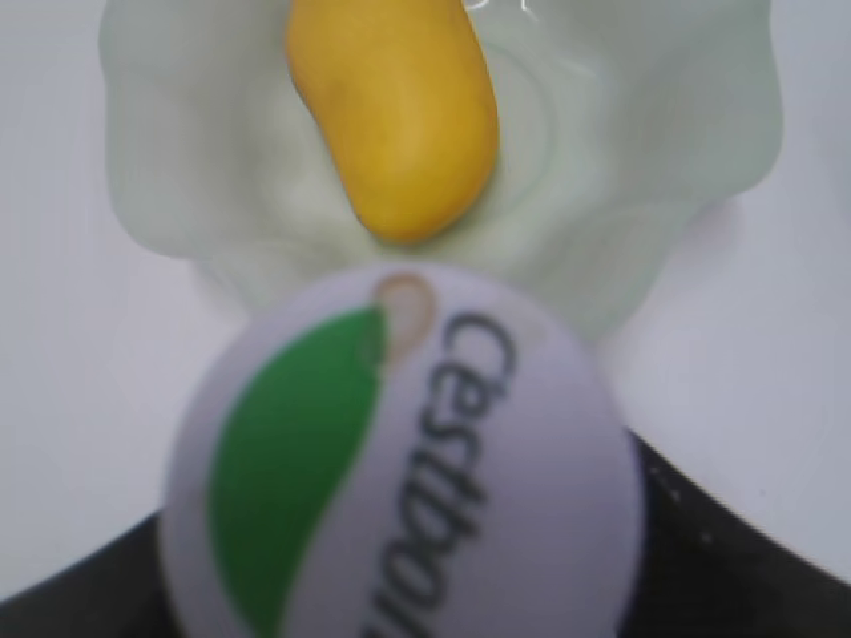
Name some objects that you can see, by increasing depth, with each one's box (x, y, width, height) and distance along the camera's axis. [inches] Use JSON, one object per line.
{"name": "yellow toy fruit", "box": [286, 0, 213, 243], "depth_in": 7.4}
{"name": "translucent green bowl", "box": [101, 0, 681, 339], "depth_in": 8.7}

